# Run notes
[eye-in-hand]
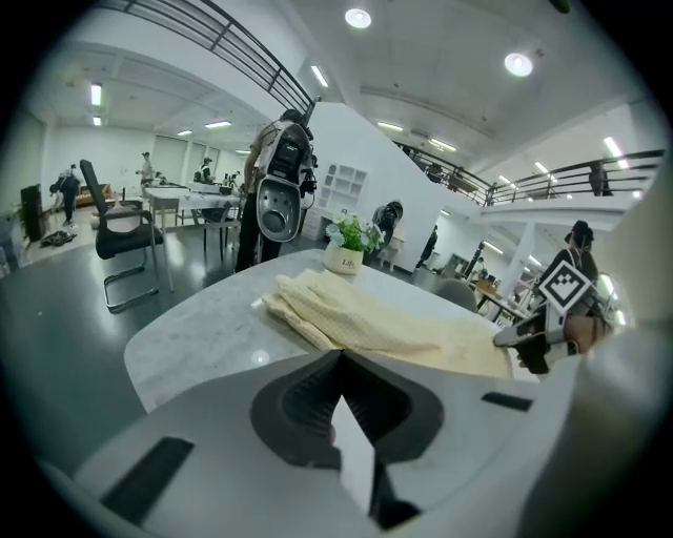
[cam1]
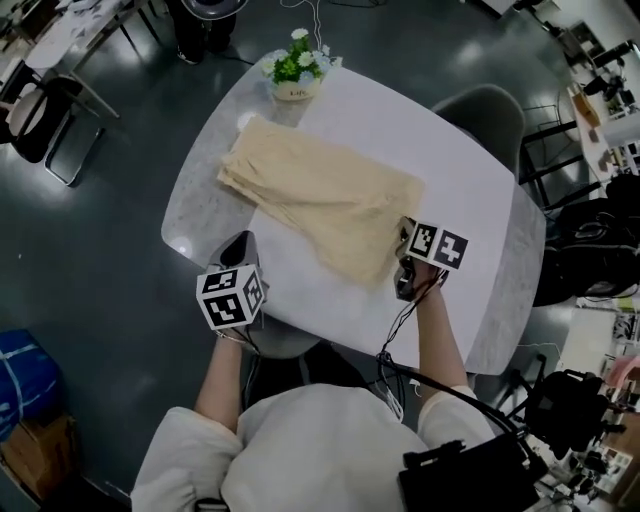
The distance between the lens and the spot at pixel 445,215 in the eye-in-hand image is 14ft.
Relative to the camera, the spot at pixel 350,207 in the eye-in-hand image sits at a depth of 12ft.
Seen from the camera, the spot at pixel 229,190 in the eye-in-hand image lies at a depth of 4ft.
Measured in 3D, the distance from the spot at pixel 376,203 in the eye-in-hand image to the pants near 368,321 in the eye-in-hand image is 12ft.
